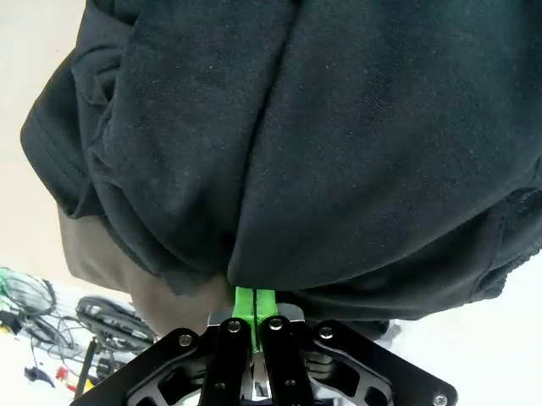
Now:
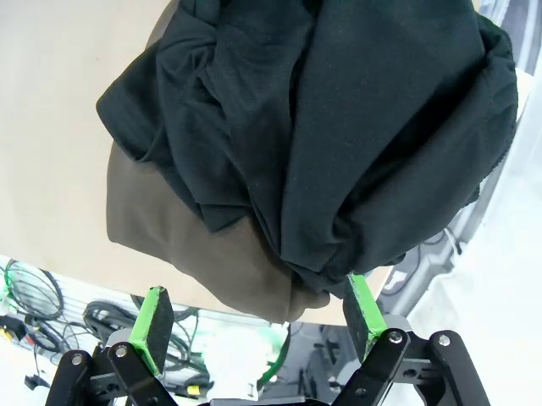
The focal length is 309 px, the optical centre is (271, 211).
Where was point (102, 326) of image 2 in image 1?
[95, 322]
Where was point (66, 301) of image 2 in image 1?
[58, 296]
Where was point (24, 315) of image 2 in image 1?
[18, 311]
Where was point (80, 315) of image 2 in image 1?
[73, 309]
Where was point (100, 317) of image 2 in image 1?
[93, 312]
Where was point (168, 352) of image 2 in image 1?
hidden
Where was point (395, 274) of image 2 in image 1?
hidden
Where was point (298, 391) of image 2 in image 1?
hidden
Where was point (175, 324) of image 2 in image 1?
hidden
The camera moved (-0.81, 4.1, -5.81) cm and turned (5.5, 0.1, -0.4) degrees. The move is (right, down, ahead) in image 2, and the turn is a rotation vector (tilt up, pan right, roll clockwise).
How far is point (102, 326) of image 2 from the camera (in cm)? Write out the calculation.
Match in image 1: (95, 322)
Lens distortion: too large to triangulate
Depth by eye ≈ 69.6 cm
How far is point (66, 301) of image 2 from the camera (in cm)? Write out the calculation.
Match in image 1: (58, 296)
Lens distortion: too large to triangulate
Depth by eye ≈ 73.1 cm
